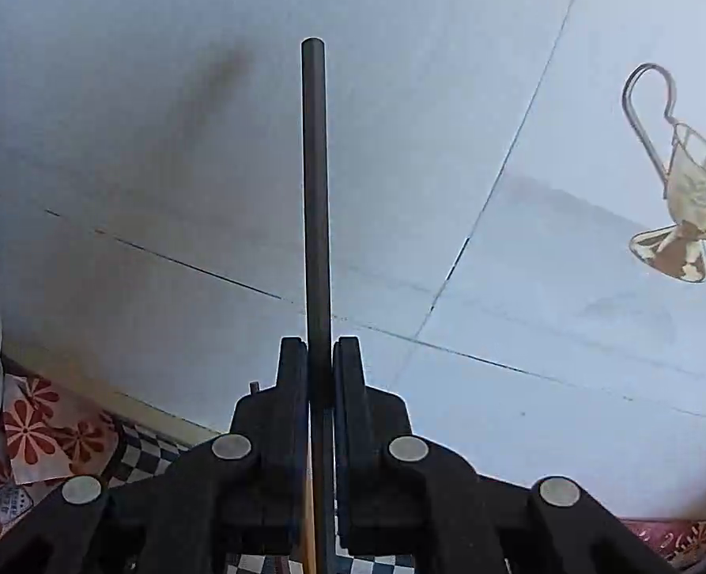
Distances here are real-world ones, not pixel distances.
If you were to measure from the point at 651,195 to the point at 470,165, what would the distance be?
0.08m

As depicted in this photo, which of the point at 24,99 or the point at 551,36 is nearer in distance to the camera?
the point at 551,36

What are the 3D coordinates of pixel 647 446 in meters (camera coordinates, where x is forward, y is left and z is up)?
(0.270, -0.197, -0.112)

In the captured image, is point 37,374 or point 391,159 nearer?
point 391,159

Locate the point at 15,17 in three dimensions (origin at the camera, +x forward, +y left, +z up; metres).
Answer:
(0.155, 0.153, 0.118)

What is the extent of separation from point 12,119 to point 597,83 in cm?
26.3

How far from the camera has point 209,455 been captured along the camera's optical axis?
79mm

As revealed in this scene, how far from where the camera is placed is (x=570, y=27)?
0.467 ft

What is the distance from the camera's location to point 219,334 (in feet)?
0.82

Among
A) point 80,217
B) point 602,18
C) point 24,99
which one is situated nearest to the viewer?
point 602,18

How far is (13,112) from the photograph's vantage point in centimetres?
18.4

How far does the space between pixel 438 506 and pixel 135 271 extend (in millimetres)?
208

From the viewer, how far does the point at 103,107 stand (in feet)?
0.59

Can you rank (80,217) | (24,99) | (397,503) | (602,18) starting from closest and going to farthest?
1. (397,503)
2. (602,18)
3. (24,99)
4. (80,217)

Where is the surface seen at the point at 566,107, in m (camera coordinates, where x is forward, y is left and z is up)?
(0.160, -0.081, 0.065)

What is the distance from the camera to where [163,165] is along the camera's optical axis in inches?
7.65

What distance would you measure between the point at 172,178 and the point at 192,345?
0.327ft

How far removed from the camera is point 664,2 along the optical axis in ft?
0.42

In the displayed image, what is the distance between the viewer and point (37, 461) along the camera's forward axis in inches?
8.75

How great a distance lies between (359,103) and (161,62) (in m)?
0.08

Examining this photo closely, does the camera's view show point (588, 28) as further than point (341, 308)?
No

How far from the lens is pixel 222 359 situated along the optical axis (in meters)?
0.26

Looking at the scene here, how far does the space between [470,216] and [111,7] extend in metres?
0.17
